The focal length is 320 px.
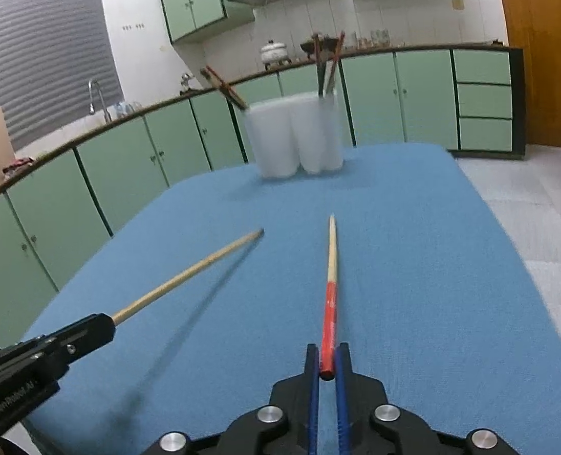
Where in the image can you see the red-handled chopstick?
[329,301]

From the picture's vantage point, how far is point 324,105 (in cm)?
43.7

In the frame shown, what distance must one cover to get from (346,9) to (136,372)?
2.763 metres

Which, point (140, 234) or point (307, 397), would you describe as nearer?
point (307, 397)

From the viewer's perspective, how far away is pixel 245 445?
0.057 m

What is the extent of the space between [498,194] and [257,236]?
1.473 m

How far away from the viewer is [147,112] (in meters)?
1.708

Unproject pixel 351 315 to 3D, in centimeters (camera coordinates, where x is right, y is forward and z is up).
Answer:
(4.9, 20.6, -6.1)

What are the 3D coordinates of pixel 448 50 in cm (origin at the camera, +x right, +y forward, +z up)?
(96.9, 152.2, 114.8)

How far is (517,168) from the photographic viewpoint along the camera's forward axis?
1519 mm

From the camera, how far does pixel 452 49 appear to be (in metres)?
1.506

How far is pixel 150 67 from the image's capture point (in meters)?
2.287

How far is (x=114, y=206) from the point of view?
155.5cm

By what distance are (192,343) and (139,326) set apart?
0.074 metres

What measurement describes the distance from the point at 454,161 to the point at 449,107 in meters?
1.663

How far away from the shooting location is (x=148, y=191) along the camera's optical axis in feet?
5.757

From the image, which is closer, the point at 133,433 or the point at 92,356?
the point at 133,433

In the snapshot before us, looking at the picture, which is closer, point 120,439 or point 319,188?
point 120,439
